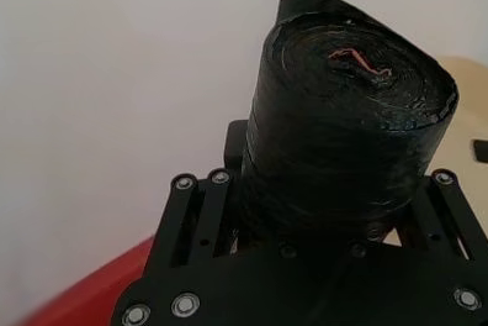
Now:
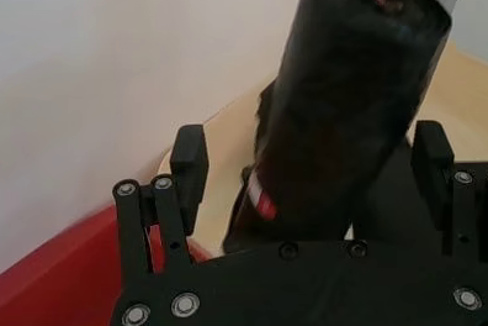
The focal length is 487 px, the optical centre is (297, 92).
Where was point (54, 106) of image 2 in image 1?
[208, 114]
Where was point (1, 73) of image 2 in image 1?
[181, 88]
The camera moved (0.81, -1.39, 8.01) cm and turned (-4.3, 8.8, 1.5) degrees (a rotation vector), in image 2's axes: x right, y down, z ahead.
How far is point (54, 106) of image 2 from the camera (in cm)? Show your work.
Match in image 1: (208, 114)
Lens distortion: small
Corrected for the turn = (208, 114) rotated by (4.3, -8.8, -1.5) degrees = (128, 81)
Parallax in x = 128 - 54 = 74 px
Pixels from centre = 128 - 297 = -169 px
Depth = (focal length * move right - pixels from centre * move ahead) / parallax = (487 * 0.81 - (-169) * 8.01) / 74 = (394.47 - (-1353.69)) / 74 = 1748.16 / 74 = 23.6 cm
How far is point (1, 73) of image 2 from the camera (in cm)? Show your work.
Match in image 1: (181, 88)
Lens distortion: small
Corrected for the turn = (181, 88) rotated by (4.3, -8.8, -1.5) degrees = (97, 54)
Parallax in x = 97 - 1 = 96 px
Pixels from centre = 97 - 297 = -200 px
Depth = (focal length * move right - pixels from centre * move ahead) / parallax = (487 * 0.81 - (-200) * 8.01) / 96 = (394.47 - (-1602)) / 96 = 1996.47 / 96 = 20.8 cm
